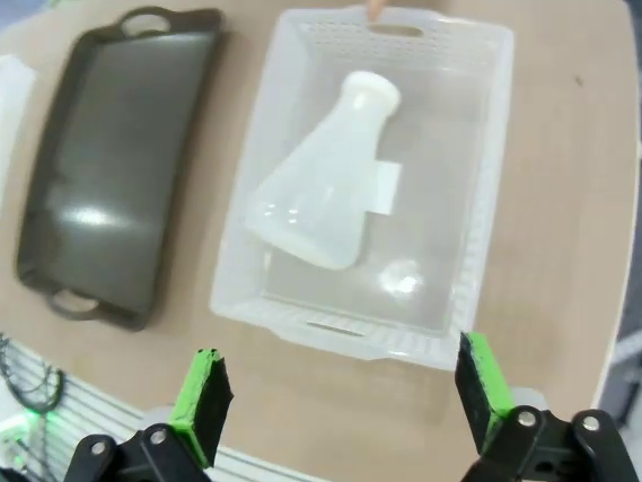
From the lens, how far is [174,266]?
441 millimetres

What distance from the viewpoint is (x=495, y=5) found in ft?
1.21

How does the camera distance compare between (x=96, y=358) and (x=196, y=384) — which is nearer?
(x=196, y=384)

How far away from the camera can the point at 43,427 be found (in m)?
0.65

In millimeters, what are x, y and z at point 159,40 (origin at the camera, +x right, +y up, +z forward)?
(-217, 270, 477)

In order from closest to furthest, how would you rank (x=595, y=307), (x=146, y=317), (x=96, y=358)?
(x=595, y=307), (x=146, y=317), (x=96, y=358)

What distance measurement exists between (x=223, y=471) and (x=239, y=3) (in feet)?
2.25

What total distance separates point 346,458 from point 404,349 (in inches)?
6.06

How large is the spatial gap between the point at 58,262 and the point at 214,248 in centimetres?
26.3

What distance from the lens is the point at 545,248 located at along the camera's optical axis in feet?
1.13

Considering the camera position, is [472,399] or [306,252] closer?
[472,399]

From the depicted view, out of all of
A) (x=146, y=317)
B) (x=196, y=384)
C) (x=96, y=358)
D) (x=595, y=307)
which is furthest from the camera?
(x=96, y=358)

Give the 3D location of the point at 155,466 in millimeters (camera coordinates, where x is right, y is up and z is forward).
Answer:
(-41, -54, 83)

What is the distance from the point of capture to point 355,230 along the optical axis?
34.6 cm

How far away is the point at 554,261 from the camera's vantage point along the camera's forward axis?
341 millimetres

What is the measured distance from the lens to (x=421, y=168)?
37.9 cm

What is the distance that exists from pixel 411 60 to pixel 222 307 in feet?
0.98

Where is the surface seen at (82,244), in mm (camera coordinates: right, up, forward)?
(-315, -2, 480)

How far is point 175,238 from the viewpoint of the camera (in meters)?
0.44

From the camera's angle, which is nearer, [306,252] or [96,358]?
[306,252]

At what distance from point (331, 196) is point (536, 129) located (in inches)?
8.49

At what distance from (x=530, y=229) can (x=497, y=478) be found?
32.5 cm

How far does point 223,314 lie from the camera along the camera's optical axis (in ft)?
1.11
